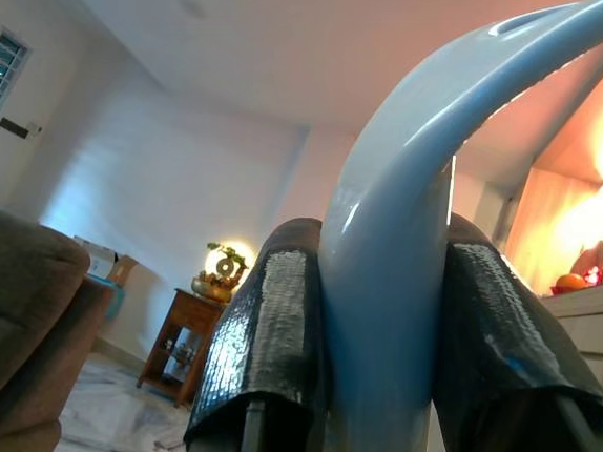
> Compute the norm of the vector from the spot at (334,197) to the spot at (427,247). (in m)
0.017 m
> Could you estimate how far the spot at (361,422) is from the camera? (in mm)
75 mm
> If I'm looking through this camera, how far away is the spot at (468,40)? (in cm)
6.9 cm
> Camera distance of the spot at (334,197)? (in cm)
7.1 cm
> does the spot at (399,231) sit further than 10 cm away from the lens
No
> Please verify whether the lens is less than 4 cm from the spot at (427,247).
No
